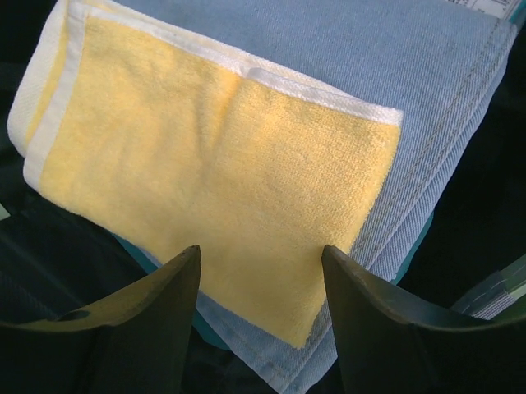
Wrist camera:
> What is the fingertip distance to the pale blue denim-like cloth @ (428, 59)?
112 mm.
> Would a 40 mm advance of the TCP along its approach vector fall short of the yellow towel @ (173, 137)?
Yes.
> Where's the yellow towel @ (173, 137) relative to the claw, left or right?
Left.
